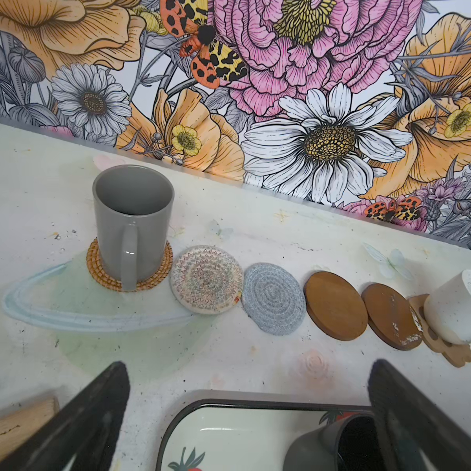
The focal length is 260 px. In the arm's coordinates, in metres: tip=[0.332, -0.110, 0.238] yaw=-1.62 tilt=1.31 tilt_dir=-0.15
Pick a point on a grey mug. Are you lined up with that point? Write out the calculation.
Grey mug: pixel (130, 220)
Going straight down, the gripper lands: below the picture
Offset right in the picture: about -0.084 m
Offset up in the picture: about 0.162 m
Picture right, in the arm's axes = (cos(yaw), sin(yaw)) = (cos(-1.62), sin(-1.62)) = (-0.049, -0.999)
Picture up, in the arm's axes = (-sin(yaw), cos(yaw)) = (0.999, -0.049)
Move = offset right * picture right + offset up * picture up = -0.084 * (-0.049, -0.999) + 0.162 * (0.999, -0.049) = (0.166, 0.076) m
Goal = tip + move = (0.332, -0.110) + (0.166, 0.076) = (0.498, -0.034) m
Length of the move = sqrt(0.166^2 + 0.076^2) = 0.183 m
Lined up (within 0.02 m)? 0.183 >= 0.02, so no
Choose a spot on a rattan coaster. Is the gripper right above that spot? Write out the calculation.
Rattan coaster: pixel (95, 265)
Going straight down, the gripper lands: below the picture
Offset right in the picture: about -0.127 m
Offset up in the picture: about 0.185 m
Picture right, in the arm's axes = (cos(yaw), sin(yaw)) = (cos(-1.62), sin(-1.62)) = (-0.049, -0.999)
Picture up, in the arm's axes = (-sin(yaw), cos(yaw)) = (0.999, -0.049)
Move = offset right * picture right + offset up * picture up = -0.127 * (-0.049, -0.999) + 0.185 * (0.999, -0.049) = (0.191, 0.118) m
Goal = tip + move = (0.332, -0.110) + (0.191, 0.118) = (0.523, 0.008) m
Length of the move = sqrt(0.191^2 + 0.118^2) = 0.225 m
Lined up (within 0.02 m)? 0.225 >= 0.02, so no
